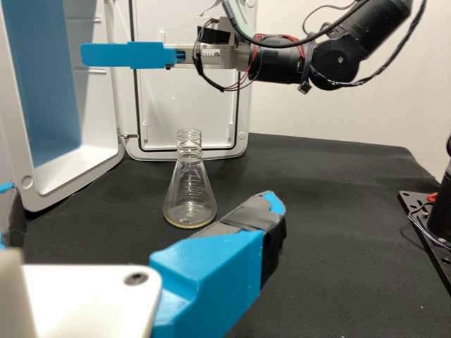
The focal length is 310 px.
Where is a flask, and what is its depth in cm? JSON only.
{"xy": [190, 208], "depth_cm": 43.7}
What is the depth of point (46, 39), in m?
0.574
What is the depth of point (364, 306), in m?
0.325
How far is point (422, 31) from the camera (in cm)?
73.2
